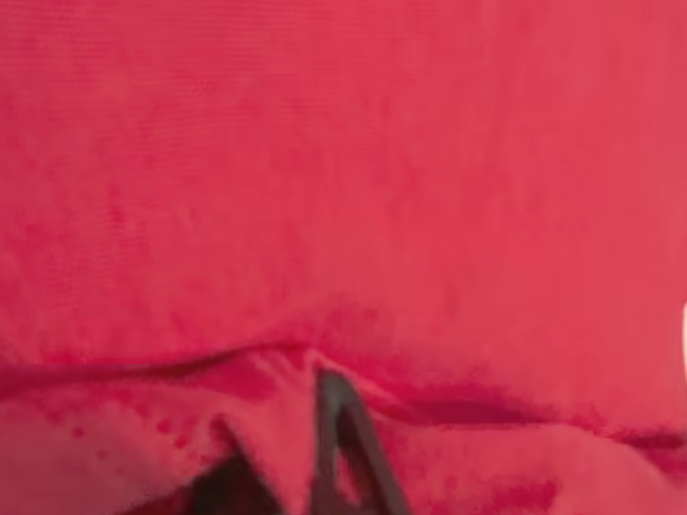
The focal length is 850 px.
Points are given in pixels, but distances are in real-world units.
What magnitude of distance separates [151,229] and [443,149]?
0.038 meters

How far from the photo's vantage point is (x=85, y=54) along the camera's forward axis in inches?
2.92

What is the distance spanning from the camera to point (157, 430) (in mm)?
77

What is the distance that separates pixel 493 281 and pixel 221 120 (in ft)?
0.148

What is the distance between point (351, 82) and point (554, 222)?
39mm

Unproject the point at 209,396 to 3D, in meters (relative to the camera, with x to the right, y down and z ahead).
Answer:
(-0.014, 0.014, 0.083)

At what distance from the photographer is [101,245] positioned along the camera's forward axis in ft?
0.258

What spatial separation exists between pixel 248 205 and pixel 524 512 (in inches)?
2.31

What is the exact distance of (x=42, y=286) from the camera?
75mm

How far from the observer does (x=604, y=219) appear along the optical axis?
0.124 meters

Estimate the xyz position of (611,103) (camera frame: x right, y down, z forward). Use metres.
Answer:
(0.035, -0.020, 0.120)

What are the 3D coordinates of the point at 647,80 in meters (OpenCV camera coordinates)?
(0.041, -0.024, 0.123)

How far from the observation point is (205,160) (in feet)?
0.274

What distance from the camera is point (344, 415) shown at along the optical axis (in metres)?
0.090

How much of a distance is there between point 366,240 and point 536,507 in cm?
4.7

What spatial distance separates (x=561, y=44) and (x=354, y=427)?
0.183 ft

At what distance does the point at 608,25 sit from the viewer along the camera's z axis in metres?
0.116

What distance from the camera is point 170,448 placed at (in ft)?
0.257
